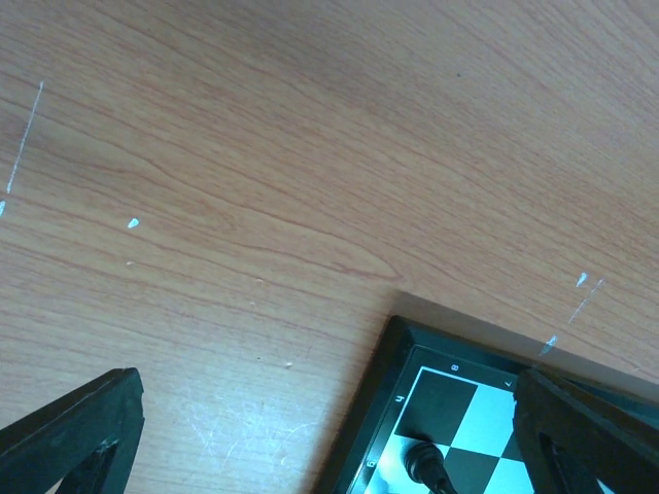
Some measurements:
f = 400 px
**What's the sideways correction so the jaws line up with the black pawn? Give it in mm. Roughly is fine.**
41 to the right

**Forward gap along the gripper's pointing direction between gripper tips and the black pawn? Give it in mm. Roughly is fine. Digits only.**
45

